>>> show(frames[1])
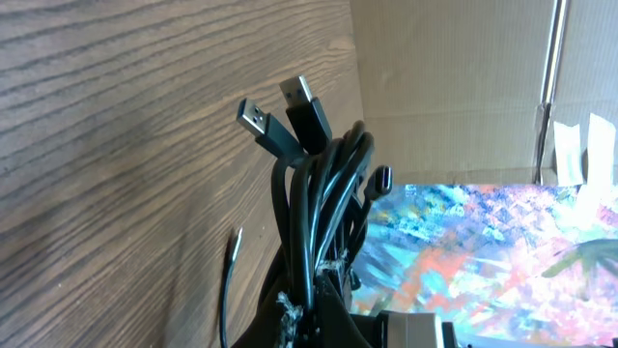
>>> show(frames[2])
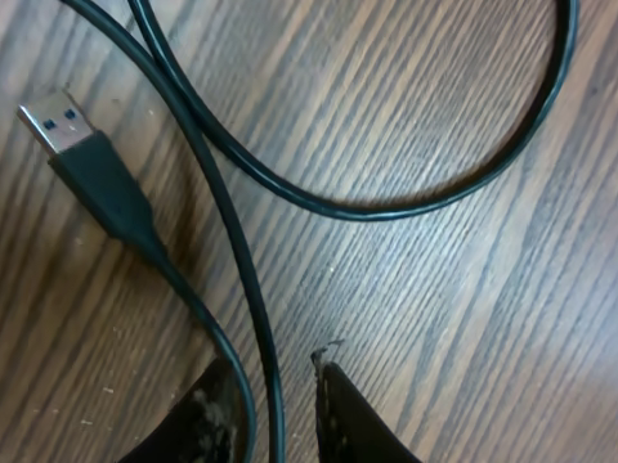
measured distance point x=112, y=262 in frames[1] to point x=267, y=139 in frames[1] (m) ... 0.120
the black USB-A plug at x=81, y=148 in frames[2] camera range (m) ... 0.102
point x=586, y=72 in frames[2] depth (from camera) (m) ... 0.147
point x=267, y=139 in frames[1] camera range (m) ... 0.135
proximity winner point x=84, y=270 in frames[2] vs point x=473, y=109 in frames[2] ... point x=84, y=270 in frames[2]
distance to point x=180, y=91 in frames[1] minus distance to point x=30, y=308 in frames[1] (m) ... 0.088
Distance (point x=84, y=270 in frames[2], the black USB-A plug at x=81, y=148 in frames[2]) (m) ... 0.035
